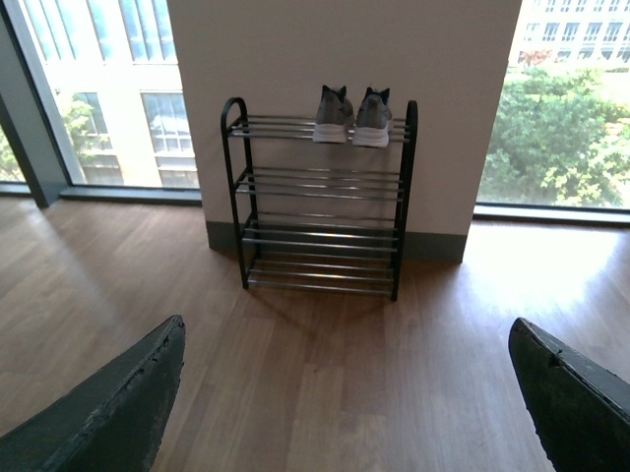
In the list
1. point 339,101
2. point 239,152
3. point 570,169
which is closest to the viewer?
point 339,101

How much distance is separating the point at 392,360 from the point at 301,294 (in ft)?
1.097

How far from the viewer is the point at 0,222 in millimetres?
1537

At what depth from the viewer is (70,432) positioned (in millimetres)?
61

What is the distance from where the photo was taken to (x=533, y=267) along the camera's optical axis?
127.0 cm

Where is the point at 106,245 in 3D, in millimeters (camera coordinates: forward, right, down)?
(1398, -747, 18)

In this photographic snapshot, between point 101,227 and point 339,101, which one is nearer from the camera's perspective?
point 339,101

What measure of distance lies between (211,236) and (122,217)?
434mm

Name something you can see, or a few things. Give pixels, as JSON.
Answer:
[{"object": "shoe rack", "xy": [319, 202]}, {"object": "white wall pillar", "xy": [345, 48]}]

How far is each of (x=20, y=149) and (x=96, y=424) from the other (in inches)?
78.58

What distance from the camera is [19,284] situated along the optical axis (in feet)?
3.984

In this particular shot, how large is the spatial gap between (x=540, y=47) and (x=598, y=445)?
1556mm

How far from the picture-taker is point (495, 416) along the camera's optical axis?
2.737 ft

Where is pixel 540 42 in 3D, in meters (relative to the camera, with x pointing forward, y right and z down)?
(1.280, 0.745, -0.653)

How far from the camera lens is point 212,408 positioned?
861 mm

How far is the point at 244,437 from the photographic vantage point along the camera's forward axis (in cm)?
80.8

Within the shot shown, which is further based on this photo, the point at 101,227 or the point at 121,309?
the point at 101,227

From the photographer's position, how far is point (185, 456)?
0.774 metres
